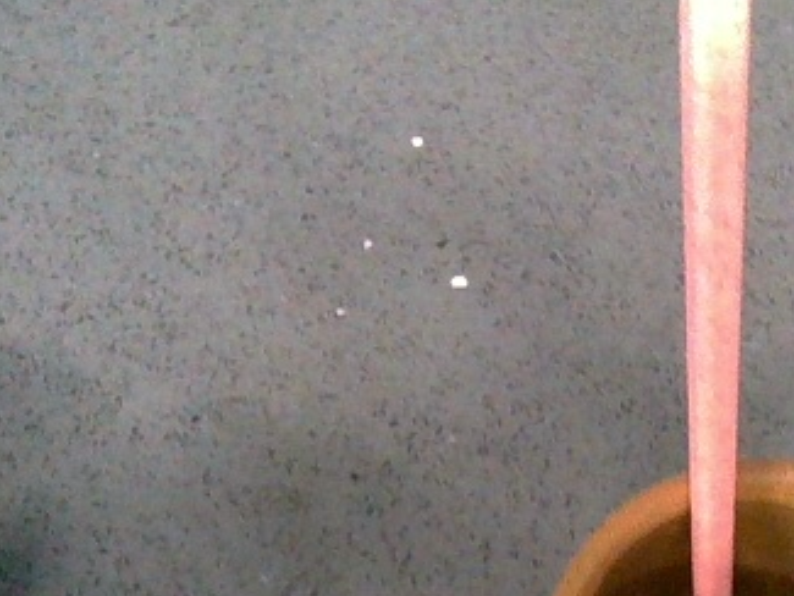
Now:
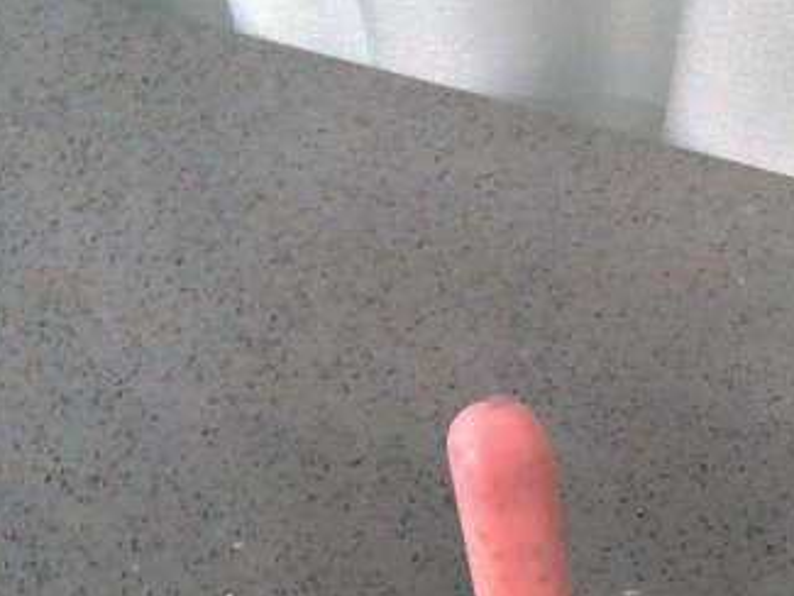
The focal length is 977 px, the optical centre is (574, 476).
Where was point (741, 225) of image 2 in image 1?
[783, 43]
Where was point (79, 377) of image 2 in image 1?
[187, 170]
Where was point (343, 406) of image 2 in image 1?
[426, 197]
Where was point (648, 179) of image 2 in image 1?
hidden
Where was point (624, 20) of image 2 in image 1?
out of view
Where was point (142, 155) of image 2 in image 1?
out of view
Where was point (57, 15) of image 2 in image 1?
out of view
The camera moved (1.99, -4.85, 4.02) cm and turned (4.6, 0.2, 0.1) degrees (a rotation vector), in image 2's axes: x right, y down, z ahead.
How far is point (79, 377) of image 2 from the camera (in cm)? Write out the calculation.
Same point in image 1: (187, 170)
Lens distortion: small
Without the rotation = (187, 170) rotated by (-4.6, -0.2, -0.1) degrees = (191, 255)
Parallax in y = 255 - 377 = -122 px
Pixels from centre = 255 - 476 = -221 px
Depth = (focal length * move down - pixels from centre * move ahead) / parallax = (977 * (-4.85) - (-221) * 4.02) / (-122) = (-4738.45 - (-888.42)) / (-122) = -3850.03 / (-122) = 31.6 cm
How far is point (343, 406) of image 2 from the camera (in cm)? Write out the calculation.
Same point in image 1: (426, 197)
Lens distortion: small
Without the rotation = (426, 197) rotated by (-4.6, -0.2, -0.1) degrees = (425, 280)
Parallax in y = 280 - 406 = -126 px
Pixels from centre = 280 - 476 = -196 px
Depth = (focal length * move down - pixels from centre * move ahead) / parallax = (977 * (-4.85) - (-196) * 4.02) / (-126) = (-4738.45 - (-787.92)) / (-126) = -3950.53 / (-126) = 31.4 cm
